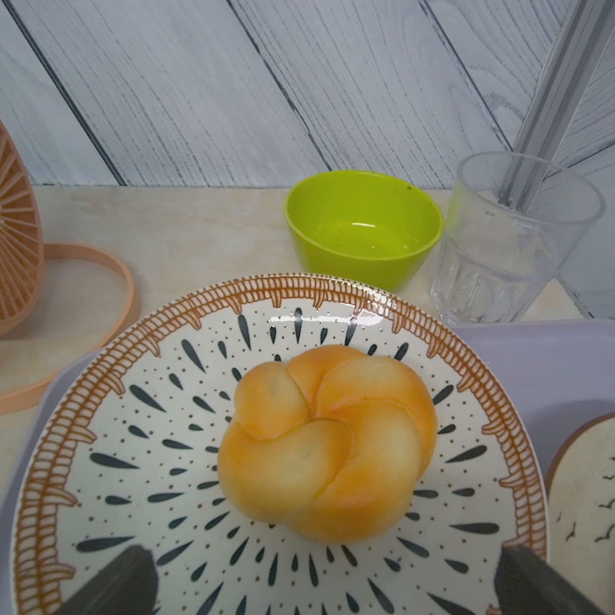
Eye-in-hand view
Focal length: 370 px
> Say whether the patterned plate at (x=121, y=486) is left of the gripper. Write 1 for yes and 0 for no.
1
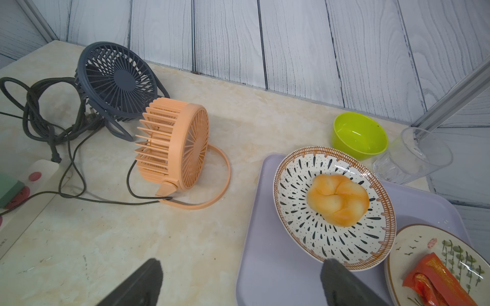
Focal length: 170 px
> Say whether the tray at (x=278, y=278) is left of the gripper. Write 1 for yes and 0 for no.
0
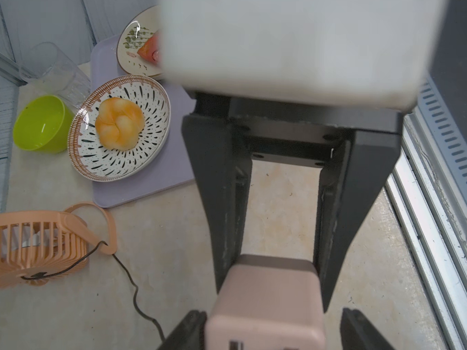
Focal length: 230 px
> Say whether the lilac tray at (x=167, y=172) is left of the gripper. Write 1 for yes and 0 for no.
1
